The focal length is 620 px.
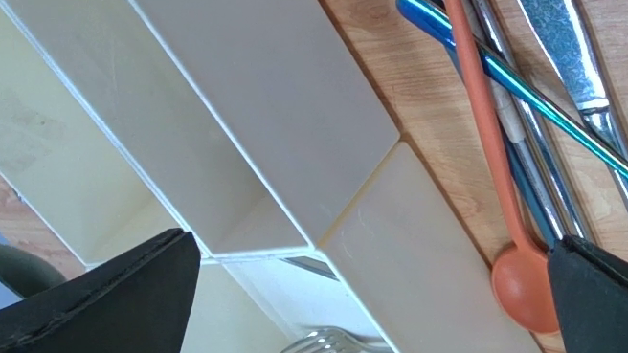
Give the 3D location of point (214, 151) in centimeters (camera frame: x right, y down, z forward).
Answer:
(-4.3, -1.1, 28.2)

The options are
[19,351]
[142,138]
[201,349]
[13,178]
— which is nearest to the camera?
[19,351]

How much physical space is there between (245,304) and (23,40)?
0.725 ft

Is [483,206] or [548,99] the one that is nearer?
[548,99]

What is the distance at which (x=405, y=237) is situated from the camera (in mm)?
256

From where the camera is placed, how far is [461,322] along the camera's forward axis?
27.2 cm

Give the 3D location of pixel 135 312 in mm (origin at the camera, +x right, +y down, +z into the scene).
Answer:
(-32, 25, 116)

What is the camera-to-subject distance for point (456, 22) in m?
0.202

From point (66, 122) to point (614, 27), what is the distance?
0.309m

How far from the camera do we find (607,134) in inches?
8.08

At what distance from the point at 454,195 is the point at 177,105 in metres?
0.128

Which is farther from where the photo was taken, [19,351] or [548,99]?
[548,99]

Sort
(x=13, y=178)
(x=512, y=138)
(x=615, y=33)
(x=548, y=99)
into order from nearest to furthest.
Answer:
(x=615, y=33), (x=548, y=99), (x=512, y=138), (x=13, y=178)

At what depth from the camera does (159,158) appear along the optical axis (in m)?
0.266

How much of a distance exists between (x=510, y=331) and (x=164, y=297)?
212 mm

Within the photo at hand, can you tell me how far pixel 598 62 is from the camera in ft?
0.636

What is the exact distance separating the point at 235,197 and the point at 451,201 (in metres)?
0.099

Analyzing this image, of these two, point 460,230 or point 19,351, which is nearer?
point 19,351

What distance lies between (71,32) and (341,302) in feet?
0.727

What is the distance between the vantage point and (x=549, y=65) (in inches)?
8.10

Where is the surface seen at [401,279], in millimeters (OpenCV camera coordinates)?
(36, 42, 251)

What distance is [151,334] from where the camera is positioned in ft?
0.409

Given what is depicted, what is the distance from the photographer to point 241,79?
21.5cm
